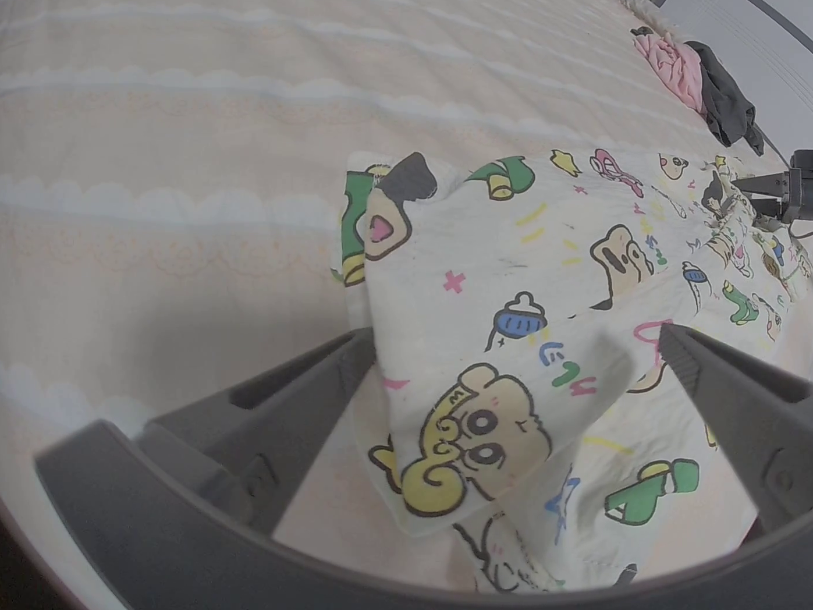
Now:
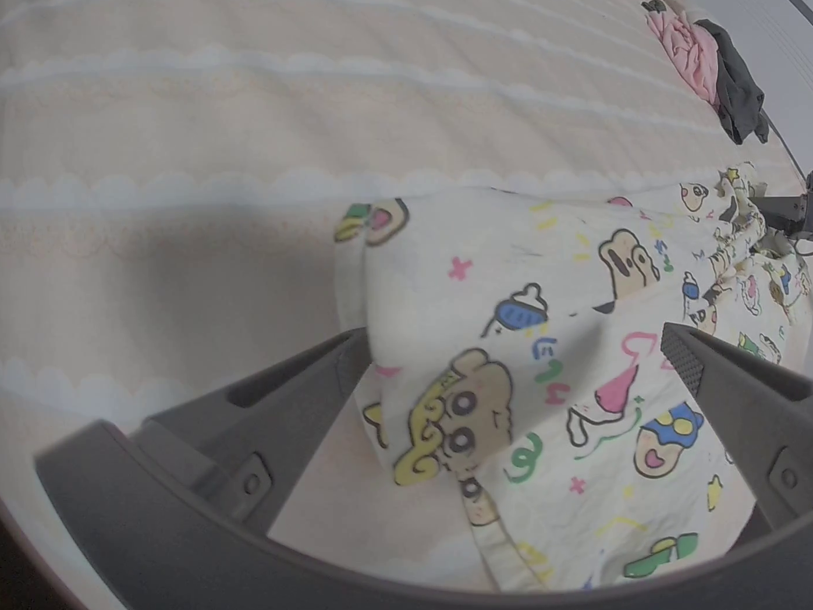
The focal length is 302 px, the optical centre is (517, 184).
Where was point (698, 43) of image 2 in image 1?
[681, 57]
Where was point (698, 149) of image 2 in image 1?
[680, 138]
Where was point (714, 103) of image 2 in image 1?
[700, 111]
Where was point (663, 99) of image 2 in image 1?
[643, 98]
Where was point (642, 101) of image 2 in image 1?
[621, 94]
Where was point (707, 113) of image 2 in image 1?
[692, 116]
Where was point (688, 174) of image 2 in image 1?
[667, 153]
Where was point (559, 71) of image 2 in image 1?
[540, 61]
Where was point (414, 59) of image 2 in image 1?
[416, 36]
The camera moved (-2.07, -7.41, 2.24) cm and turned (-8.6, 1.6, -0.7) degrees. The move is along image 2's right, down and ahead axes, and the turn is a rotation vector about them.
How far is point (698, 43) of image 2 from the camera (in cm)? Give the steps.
In image 1: (681, 57)
Lens distortion: too large to triangulate
Estimated depth ≈ 53.2 cm
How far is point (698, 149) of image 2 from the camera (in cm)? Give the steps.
In image 1: (680, 138)
Lens distortion: too large to triangulate
Estimated depth ≈ 36.9 cm
